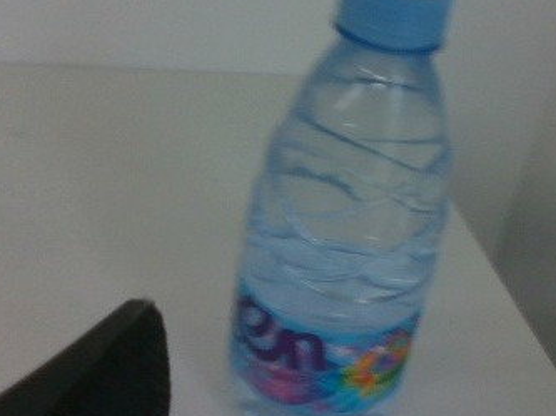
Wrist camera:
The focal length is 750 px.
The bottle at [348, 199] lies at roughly 21.9 centimetres from the camera.
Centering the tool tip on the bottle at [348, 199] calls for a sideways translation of 0.8 centimetres to the left.
